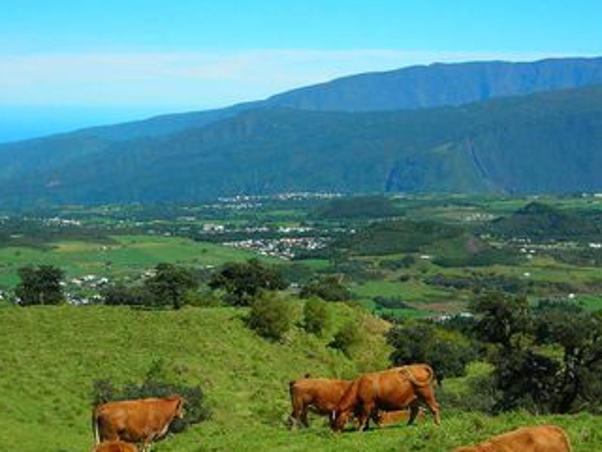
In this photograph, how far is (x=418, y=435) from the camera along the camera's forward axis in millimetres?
15563

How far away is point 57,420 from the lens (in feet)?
111

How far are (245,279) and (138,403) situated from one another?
1874 inches

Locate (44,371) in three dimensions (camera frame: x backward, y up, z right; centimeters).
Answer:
(-4013, -788, -1382)

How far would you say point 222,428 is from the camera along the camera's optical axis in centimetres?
2806

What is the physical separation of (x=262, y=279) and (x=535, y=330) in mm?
33387

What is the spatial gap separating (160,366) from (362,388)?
89.1ft

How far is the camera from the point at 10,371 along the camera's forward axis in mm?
38895

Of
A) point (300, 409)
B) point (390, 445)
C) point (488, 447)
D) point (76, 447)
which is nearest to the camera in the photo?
point (488, 447)

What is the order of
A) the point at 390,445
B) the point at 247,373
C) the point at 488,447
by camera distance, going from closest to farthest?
the point at 488,447 → the point at 390,445 → the point at 247,373

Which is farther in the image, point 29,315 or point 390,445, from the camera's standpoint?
point 29,315

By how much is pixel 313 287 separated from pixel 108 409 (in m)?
55.3

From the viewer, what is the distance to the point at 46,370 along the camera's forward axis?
40564 millimetres

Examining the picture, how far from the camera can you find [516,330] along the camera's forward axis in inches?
1644

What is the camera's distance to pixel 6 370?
128 ft

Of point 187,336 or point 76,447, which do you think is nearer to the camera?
point 76,447

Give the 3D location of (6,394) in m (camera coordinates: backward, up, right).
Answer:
(-35.44, -8.02, -13.98)

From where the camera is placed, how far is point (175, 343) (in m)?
48.8

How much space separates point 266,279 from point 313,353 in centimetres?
1496

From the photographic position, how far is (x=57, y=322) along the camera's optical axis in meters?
51.0

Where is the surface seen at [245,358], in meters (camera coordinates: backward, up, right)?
(-49.40, -8.87, -3.69)

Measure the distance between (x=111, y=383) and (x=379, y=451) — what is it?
26.7 m

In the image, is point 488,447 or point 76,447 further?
point 76,447
